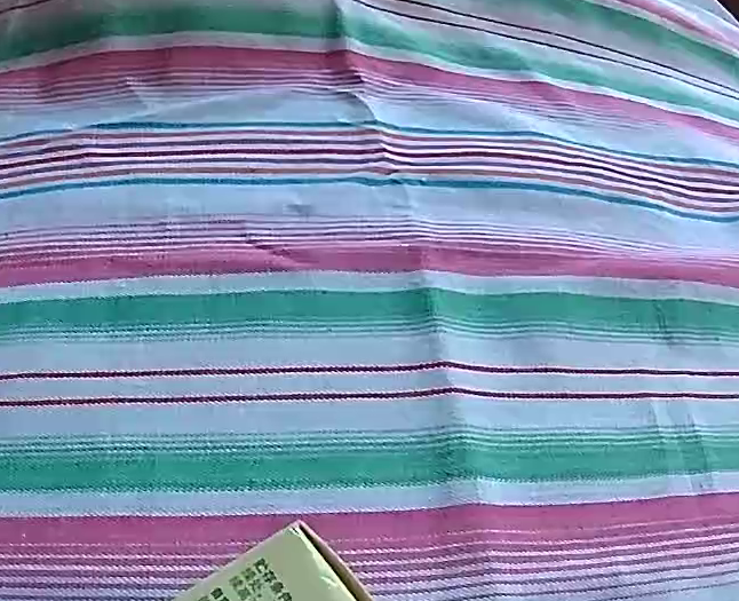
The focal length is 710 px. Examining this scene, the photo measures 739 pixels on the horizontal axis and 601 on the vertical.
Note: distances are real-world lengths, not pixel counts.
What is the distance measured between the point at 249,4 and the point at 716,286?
0.196 m

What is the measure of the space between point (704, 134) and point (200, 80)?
220 mm

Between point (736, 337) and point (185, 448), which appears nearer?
point (185, 448)

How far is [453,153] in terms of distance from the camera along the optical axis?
0.242 metres

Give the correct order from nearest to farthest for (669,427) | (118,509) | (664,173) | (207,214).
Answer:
(118,509)
(669,427)
(207,214)
(664,173)

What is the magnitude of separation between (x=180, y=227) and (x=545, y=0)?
0.225 meters

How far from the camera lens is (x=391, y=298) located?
7.69 inches

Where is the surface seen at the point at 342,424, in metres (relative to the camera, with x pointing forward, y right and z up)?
(0.167, -0.006, -0.029)

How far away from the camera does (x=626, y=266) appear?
0.731 ft

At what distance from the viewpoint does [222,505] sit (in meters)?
0.147

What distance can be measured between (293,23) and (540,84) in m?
0.104

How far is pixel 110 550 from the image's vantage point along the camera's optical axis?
135 millimetres

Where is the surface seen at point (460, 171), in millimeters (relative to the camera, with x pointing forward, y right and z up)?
(236, 32, 44)

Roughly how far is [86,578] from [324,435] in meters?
0.064

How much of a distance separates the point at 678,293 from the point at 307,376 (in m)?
0.131

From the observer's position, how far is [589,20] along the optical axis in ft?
1.057

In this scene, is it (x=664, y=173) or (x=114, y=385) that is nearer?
(x=114, y=385)

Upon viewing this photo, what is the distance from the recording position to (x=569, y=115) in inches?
10.93

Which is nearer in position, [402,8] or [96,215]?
[96,215]

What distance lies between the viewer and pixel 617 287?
8.47 inches

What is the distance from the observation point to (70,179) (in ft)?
0.683

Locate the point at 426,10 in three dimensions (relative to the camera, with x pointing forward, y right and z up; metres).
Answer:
(0.291, 0.031, 0.127)

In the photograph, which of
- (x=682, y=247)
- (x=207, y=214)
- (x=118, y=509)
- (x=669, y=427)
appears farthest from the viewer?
(x=682, y=247)
